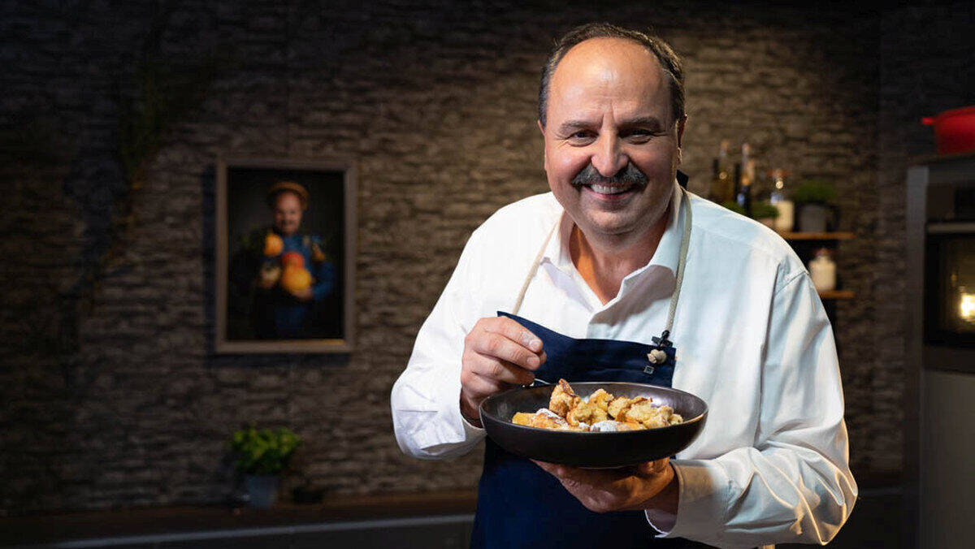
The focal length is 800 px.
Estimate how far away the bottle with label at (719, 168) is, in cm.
435.9
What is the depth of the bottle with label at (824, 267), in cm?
443.4
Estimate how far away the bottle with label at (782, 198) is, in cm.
439.1
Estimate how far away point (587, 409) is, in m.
1.035
